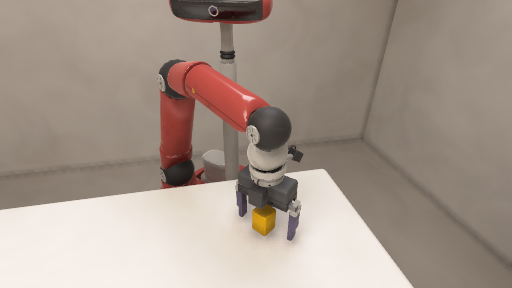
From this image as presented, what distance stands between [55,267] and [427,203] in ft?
6.295

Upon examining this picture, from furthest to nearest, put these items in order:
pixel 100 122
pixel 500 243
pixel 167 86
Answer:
pixel 100 122
pixel 500 243
pixel 167 86

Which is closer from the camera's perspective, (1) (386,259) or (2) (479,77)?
(1) (386,259)

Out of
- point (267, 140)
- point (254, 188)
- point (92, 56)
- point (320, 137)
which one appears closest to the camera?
point (267, 140)

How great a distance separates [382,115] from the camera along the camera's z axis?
7.019 feet

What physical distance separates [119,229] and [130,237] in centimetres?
3.8

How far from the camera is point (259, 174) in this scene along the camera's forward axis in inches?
18.32

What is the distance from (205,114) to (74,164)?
1.046m

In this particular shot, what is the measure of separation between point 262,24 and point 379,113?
1193 mm

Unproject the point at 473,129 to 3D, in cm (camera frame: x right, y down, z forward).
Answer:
(118.3, -7.9, 143.2)

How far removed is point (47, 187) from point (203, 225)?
70.47 inches

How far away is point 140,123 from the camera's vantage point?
1921 mm

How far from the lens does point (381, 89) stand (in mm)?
2120

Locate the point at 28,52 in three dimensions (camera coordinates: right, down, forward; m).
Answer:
(-1.346, -0.542, 1.557)

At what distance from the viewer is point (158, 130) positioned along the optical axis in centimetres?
197.8

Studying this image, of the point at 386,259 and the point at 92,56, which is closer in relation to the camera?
the point at 386,259

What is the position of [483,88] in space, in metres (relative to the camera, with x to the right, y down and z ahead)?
(1.176, -0.287, 1.360)

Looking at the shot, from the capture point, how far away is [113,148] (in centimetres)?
197.3

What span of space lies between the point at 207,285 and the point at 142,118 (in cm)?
168.2

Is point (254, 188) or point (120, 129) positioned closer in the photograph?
point (254, 188)

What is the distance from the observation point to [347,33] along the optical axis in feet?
6.296

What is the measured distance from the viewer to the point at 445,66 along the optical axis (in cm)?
155.5

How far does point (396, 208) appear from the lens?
1.657 metres
